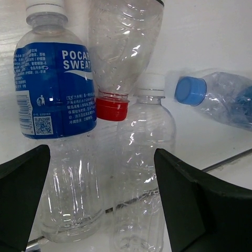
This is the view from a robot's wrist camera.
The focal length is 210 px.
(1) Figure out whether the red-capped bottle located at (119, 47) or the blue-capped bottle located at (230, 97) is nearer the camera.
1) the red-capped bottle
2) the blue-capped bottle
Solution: 1)
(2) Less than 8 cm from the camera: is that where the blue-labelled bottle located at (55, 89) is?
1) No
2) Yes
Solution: 1)
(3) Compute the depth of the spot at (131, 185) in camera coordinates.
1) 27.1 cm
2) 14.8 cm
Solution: 1)
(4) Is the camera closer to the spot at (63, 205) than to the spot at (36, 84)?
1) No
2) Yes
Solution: 1)
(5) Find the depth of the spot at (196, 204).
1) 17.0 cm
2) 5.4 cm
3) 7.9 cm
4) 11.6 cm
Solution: 3)
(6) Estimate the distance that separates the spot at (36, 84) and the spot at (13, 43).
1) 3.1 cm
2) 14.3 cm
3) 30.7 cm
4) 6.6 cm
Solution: 4)
